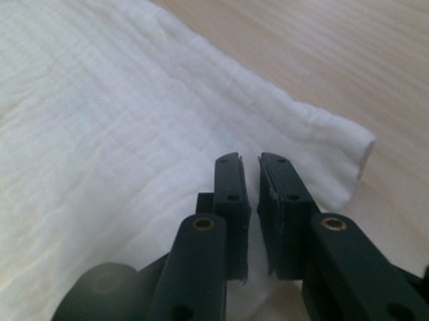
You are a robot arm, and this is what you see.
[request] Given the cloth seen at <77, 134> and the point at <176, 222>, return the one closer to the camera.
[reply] the point at <176, 222>
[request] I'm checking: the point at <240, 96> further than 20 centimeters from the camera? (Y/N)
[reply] N
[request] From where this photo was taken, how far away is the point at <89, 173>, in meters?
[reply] 0.11 meters
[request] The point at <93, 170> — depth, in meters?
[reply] 0.11 meters
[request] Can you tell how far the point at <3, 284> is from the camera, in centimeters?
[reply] 10 centimeters
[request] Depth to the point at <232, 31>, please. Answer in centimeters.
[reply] 16 centimeters
